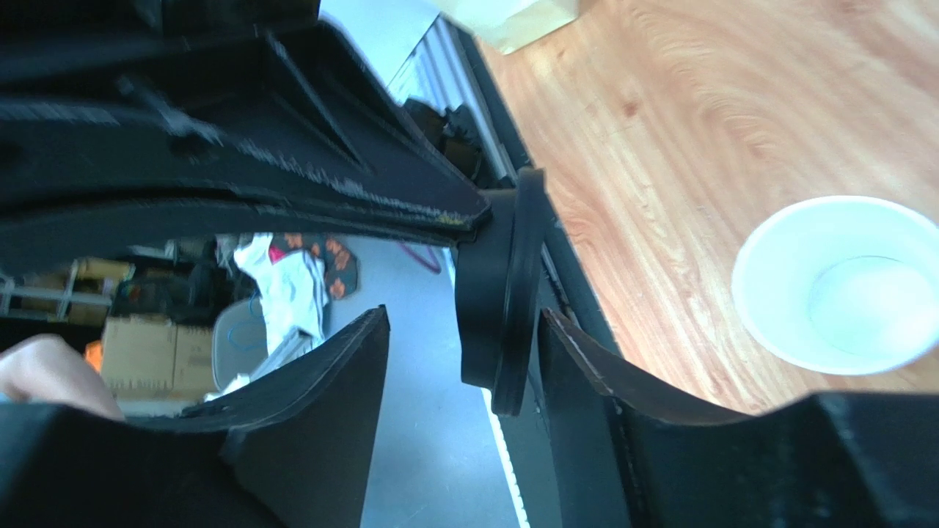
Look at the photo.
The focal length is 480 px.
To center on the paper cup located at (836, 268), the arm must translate right.
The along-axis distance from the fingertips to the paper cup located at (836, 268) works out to 11 centimetres.
